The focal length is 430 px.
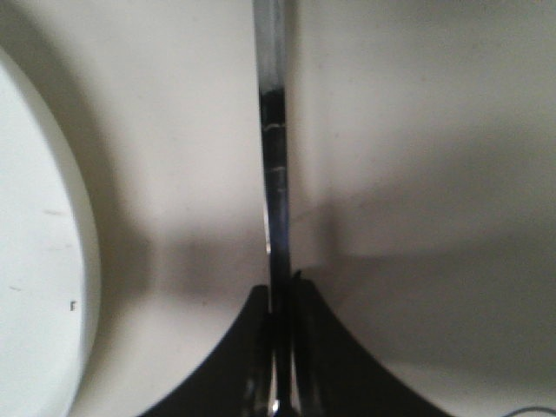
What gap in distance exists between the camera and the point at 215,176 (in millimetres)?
120

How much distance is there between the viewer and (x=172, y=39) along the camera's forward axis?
0.11m

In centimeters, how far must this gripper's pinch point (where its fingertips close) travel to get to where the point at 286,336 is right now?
0.8

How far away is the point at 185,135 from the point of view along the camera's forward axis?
0.12 meters

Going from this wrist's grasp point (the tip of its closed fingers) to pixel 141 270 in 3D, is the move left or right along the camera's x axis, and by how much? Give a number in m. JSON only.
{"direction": "left", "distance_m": 0.043}

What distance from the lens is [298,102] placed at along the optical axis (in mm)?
114

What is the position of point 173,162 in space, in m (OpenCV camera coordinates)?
(-0.029, -0.010, 0.121)

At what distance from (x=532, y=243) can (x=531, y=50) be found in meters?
0.05

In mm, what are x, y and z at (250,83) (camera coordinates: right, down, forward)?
(-7, -31, 114)

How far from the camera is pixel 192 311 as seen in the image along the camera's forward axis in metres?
0.13

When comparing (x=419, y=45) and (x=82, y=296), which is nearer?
(x=419, y=45)

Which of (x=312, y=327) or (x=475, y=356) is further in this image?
(x=475, y=356)

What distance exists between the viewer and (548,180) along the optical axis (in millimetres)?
106

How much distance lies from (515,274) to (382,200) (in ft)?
0.13

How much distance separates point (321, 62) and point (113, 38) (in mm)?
57

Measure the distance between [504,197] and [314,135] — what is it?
0.165 ft

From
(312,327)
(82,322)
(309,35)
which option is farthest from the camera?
(82,322)

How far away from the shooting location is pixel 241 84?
11.5cm

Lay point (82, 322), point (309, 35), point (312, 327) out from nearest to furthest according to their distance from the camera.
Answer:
point (312, 327) < point (309, 35) < point (82, 322)

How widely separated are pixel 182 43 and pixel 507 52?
0.267ft

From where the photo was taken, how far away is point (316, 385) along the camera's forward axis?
7.0 centimetres

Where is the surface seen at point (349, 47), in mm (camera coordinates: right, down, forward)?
(19, -38, 109)

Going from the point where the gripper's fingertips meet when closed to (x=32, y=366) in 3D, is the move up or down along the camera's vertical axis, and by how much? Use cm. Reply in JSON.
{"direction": "down", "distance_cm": 2.3}

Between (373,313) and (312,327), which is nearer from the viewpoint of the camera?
(312,327)

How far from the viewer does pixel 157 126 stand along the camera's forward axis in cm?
11.9

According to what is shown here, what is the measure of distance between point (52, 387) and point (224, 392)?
3.98 inches

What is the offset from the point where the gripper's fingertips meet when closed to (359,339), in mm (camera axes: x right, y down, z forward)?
(21, 8, 6)
